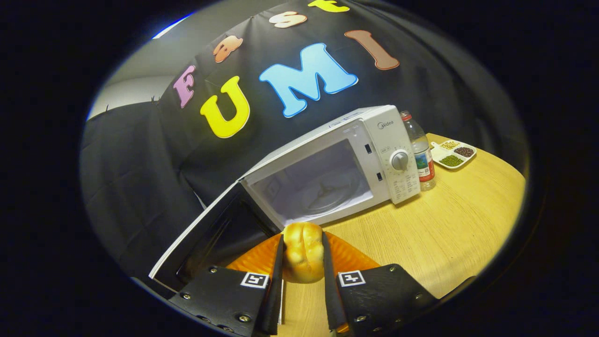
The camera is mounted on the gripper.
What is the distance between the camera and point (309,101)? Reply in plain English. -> It's 55.4 cm away.
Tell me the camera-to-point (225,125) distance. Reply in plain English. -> Its depth is about 66.8 cm.
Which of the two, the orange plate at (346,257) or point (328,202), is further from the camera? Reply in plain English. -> Looks like point (328,202).
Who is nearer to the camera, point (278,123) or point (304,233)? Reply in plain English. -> Point (304,233).
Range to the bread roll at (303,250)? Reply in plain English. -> The depth is 10.8 cm.
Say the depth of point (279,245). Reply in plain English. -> It's 11.2 cm away.
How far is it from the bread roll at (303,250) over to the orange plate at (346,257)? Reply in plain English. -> Straight line: 3.5 cm.
